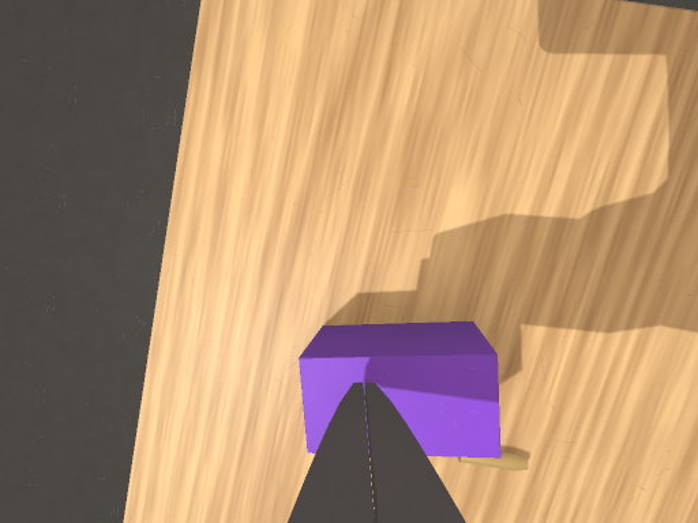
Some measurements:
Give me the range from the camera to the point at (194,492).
226 millimetres
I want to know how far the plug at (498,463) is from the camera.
186 millimetres
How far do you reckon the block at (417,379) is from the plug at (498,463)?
88 millimetres
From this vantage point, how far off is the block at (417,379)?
146 millimetres
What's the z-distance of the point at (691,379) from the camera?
175 millimetres
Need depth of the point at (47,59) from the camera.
1085 millimetres
